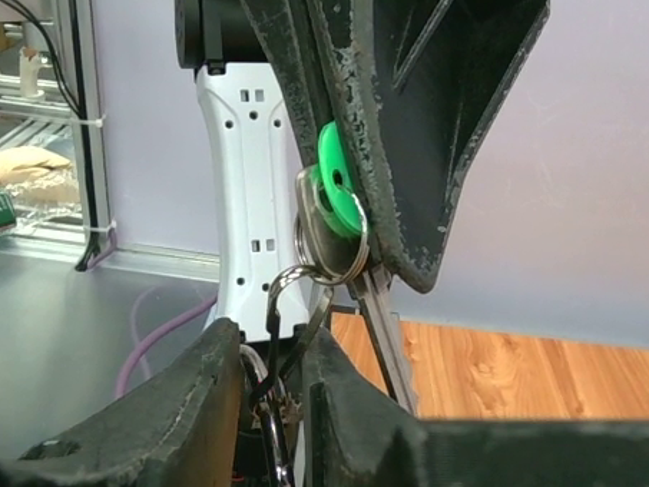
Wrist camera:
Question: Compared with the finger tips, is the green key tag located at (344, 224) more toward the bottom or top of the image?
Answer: top

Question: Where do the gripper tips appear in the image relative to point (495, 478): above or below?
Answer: above

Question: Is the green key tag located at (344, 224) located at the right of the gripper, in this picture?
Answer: yes

